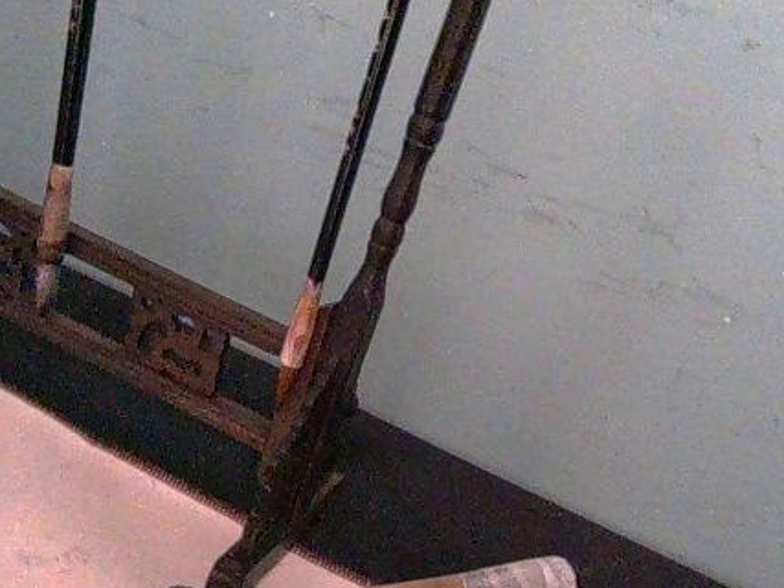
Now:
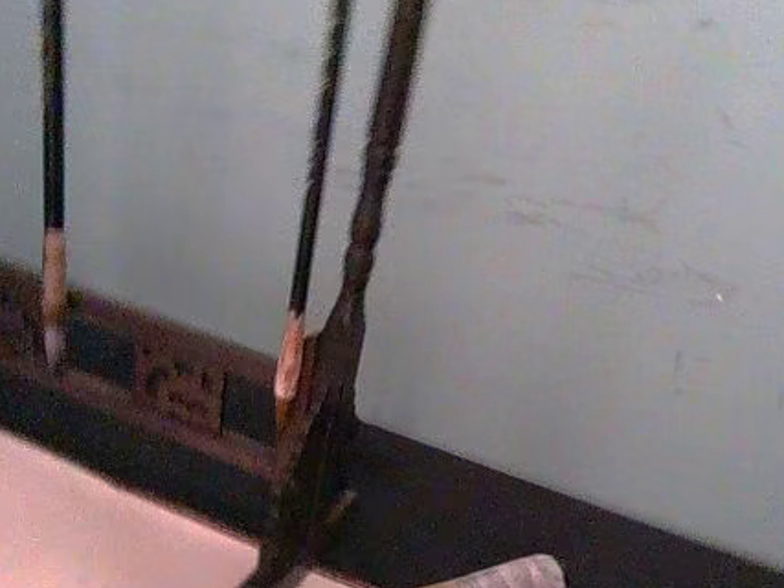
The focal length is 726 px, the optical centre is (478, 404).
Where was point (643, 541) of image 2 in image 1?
[622, 554]
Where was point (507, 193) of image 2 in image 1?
[529, 189]
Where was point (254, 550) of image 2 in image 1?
[235, 522]
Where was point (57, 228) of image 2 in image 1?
[66, 165]
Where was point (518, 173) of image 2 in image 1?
[542, 170]
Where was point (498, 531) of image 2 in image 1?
[480, 530]
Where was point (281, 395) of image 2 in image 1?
[288, 364]
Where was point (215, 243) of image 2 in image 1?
[218, 202]
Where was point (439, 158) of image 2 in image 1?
[464, 145]
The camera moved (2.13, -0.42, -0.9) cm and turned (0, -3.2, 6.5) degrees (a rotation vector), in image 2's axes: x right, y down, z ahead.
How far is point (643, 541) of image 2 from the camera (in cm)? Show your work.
Same point in image 1: (622, 554)
Lens distortion: small
With the camera's turn undone = (622, 554) rotated by (0, 3.2, -6.5) degrees = (681, 536)
Shift in x = 681 - 643 = 38 px
Pixels from centre = 681 - 478 = 203 px
Depth = (focal length * move right - pixels from centre * move ahead) / shift = (726 * 2.13 - 203 * (-0.9)) / 38 = (1546.38 - (-182.7)) / 38 = 1729.08 / 38 = 45.5 cm
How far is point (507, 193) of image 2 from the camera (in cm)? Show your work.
Same point in image 1: (529, 189)
Lens distortion: small
With the camera's turn undone = (529, 189) rotated by (0, 3.2, -6.5) degrees = (545, 181)
Shift in x = 545 - 507 = 38 px
Pixels from centre = 545 - 478 = 67 px
Depth = (focal length * move right - pixels from centre * move ahead) / shift = (726 * 2.13 - 67 * (-0.9)) / 38 = (1546.38 - (-60.3)) / 38 = 1606.68 / 38 = 42.3 cm
